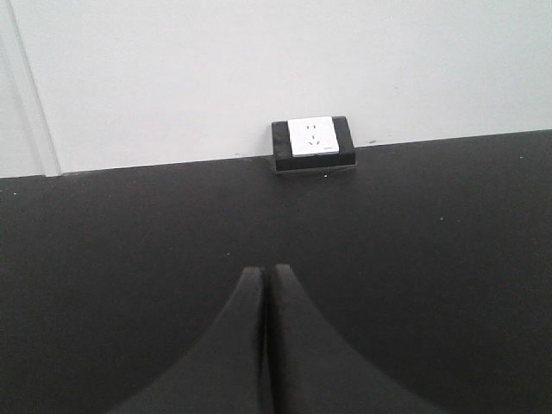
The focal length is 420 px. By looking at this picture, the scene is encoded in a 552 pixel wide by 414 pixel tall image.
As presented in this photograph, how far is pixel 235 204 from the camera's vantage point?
0.663m

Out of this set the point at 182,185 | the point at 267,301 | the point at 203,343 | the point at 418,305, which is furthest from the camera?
the point at 182,185

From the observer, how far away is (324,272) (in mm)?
490

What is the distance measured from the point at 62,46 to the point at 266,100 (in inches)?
14.34

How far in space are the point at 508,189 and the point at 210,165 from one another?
508 mm

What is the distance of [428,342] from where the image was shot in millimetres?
384

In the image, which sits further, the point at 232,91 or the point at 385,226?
the point at 232,91

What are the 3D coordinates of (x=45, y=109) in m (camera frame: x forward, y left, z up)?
(0.782, 0.400, 0.143)

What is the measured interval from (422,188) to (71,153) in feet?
2.104

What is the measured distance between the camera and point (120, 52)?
751 mm

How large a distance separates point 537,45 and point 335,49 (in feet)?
1.238

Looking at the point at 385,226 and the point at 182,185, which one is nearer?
the point at 385,226

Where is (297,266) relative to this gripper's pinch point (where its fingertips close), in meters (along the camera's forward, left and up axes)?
(0.383, -0.037, -0.064)

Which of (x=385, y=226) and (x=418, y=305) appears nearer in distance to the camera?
(x=418, y=305)

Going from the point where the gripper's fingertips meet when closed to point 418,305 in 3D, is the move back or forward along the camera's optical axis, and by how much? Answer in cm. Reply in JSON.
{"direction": "forward", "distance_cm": 30.9}

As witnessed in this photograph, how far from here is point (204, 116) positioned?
0.815 m

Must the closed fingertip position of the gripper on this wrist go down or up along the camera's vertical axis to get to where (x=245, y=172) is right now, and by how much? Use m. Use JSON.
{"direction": "up", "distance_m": 0.059}

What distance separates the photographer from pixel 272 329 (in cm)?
10.1

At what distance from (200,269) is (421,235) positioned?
0.281m

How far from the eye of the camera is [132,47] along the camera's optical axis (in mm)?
749

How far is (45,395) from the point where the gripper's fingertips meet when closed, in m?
0.335

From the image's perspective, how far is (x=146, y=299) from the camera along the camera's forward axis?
468 millimetres

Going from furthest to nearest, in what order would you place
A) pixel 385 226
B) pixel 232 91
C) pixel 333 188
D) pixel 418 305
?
pixel 232 91
pixel 333 188
pixel 385 226
pixel 418 305

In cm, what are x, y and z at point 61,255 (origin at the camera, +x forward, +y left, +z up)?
(56.2, 26.7, -8.9)

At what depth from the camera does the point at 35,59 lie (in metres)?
0.744

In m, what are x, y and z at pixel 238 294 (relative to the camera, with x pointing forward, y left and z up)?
(0.097, 0.006, -0.024)

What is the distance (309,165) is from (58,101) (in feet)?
1.538
